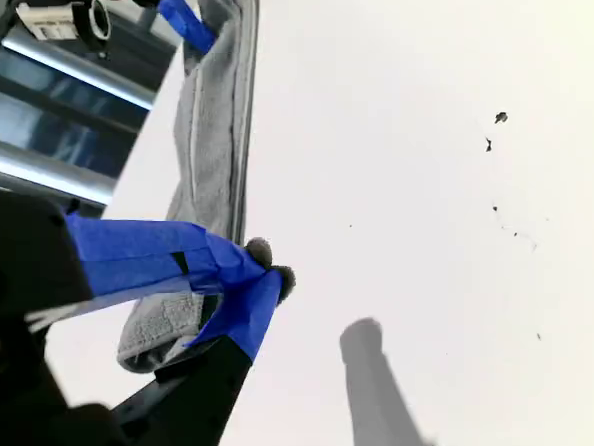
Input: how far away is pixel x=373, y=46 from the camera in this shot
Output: It's about 8.1 inches away.
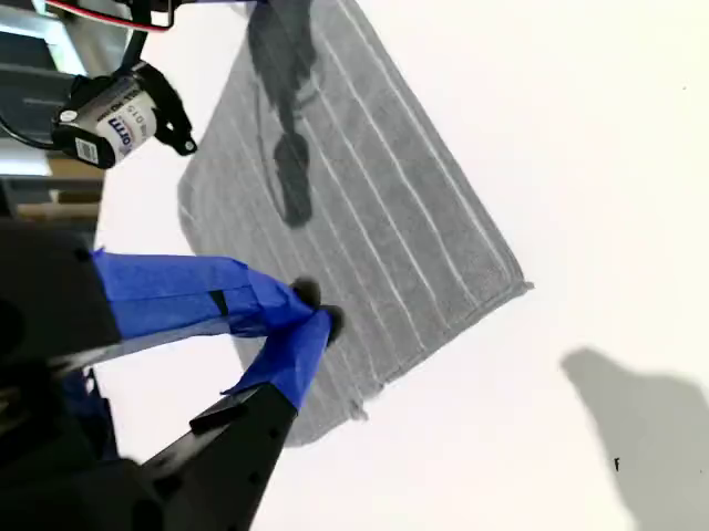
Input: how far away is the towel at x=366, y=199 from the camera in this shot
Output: It's about 13.0 inches away.
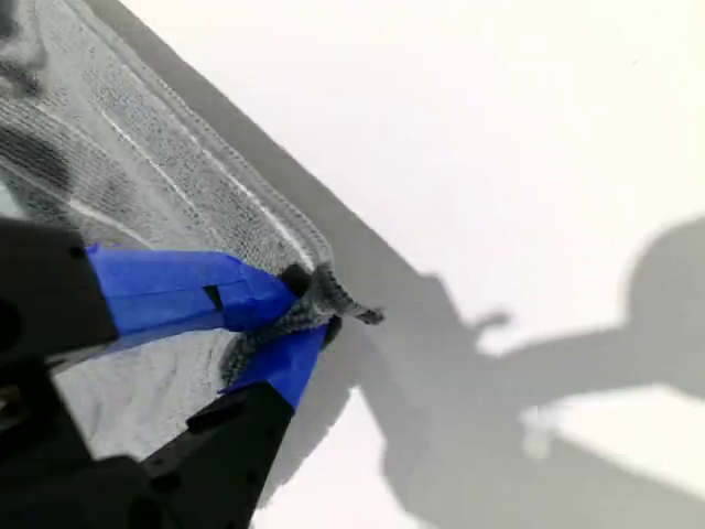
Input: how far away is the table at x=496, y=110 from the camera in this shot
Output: It's about 5.5 inches away.
